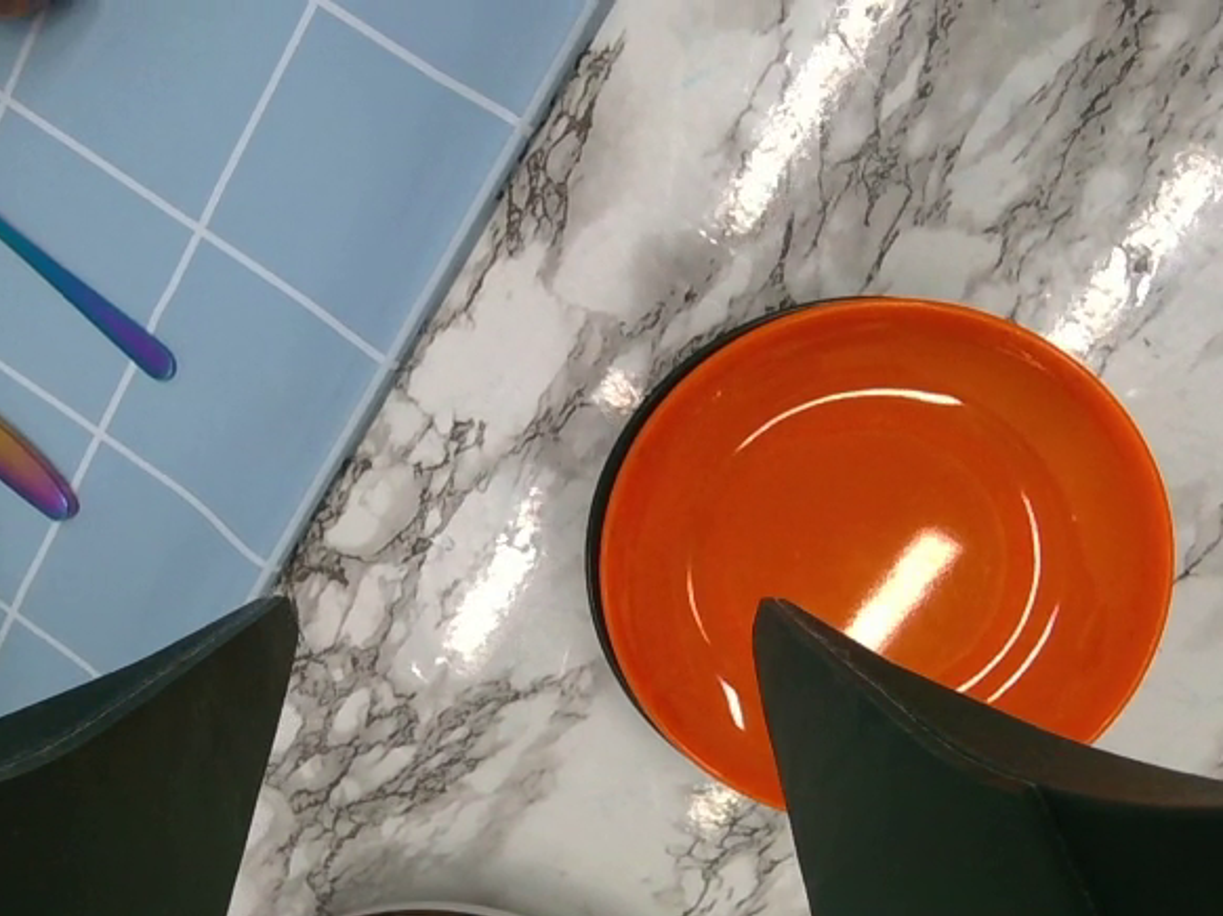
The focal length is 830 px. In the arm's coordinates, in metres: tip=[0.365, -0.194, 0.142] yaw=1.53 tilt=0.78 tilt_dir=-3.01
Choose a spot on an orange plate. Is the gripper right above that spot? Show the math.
Orange plate: pixel (902, 467)
Going straight down, the gripper lands at: (589, 542)
Offset right in the image ≈ 0.088 m
Offset up in the image ≈ 0.022 m
Image right, in the arm's axes = (cos(yaw), sin(yaw)) = (cos(1.53), sin(1.53)) = (0.041, 0.999)
Image up, in the arm's axes = (-sin(yaw), cos(yaw)) = (-0.999, 0.041)
Move = offset right × image right + offset up × image up = 0.088 × (0.041, 0.999) + 0.022 × (-0.999, 0.041) = (-0.018, 0.089) m
Target = tip + move = (0.365, -0.194) + (-0.018, 0.089) = (0.347, -0.105) m
Distance to move = √((-0.018)² + 0.089²) = 0.091 m
Lined up (within 0.02 m)? 0.091 ≥ 0.02, so no
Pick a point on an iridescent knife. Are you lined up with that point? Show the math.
Iridescent knife: pixel (118, 326)
Going straight down, the gripper lands at: (589, 542)
Offset right in the image ≈ -0.168 m
Offset up in the image ≈ 0.069 m
Image right, in the arm's axes = (cos(yaw), sin(yaw)) = (cos(1.53), sin(1.53)) = (0.041, 0.999)
Image up, in the arm's axes = (-sin(yaw), cos(yaw)) = (-0.999, 0.041)
Move = offset right × image right + offset up × image up = -0.168 × (0.041, 0.999) + 0.069 × (-0.999, 0.041) = (-0.076, -0.165) m
Target = tip + move = (0.365, -0.194) + (-0.076, -0.165) = (0.289, -0.359) m
Distance to move = √((-0.076)² + (-0.165)²) = 0.182 m
Lined up (within 0.02 m)? 0.182 ≥ 0.02, so no
